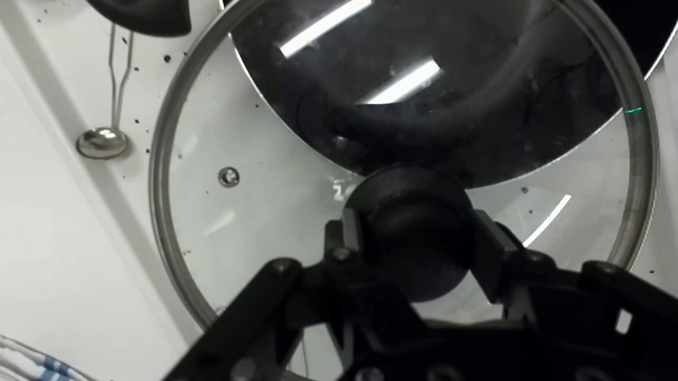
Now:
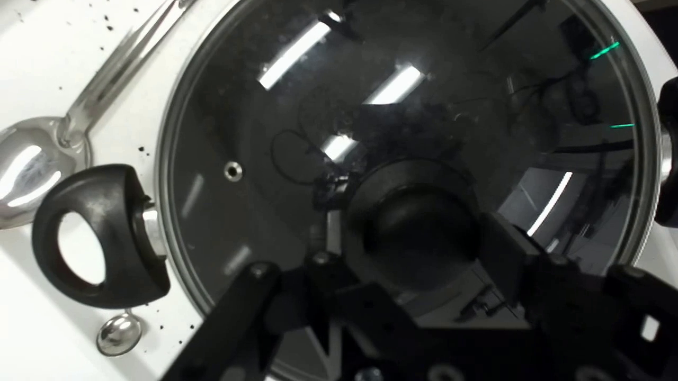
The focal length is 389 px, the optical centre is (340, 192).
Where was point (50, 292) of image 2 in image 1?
[38, 79]
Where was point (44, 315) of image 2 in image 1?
[26, 104]
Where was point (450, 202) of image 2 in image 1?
moved
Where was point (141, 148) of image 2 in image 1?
out of view
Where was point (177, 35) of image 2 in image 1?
out of view
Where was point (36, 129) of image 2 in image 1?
out of view
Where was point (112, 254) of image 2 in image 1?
out of view
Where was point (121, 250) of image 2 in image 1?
out of view
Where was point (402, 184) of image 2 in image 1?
moved
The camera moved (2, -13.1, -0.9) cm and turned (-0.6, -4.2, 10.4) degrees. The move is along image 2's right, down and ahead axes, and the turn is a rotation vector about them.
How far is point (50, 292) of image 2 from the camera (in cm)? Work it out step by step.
Same point in image 1: (38, 79)
Lens distortion: small
Without the rotation = (38, 79) rotated by (0.6, 4.2, -10.4) degrees = (66, 132)
Disparity in y = 132 - 292 = -160 px
Pixels from centre = 132 - 192 = -60 px
Depth = (focal length · move down - pixels from centre · move ahead) / disparity = (389 · (-13.1) - (-60) · (-0.9)) / (-160) = (-5095.9 - 54) / (-160) = -5149.9 / (-160) = 32.2 cm
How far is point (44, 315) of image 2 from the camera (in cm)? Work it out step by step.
Same point in image 1: (26, 104)
Lens distortion: small
Without the rotation = (26, 104) rotated by (0.6, 4.2, -10.4) degrees = (60, 157)
Disparity in y = 157 - 315 = -158 px
Pixels from centre = 157 - 192 = -35 px
Depth = (focal length · move down - pixels from centre · move ahead) / disparity = (389 · (-13.1) - (-35) · (-0.9)) / (-158) = (-5095.9 - 31.5) / (-158) = -5127.4 / (-158) = 32.5 cm
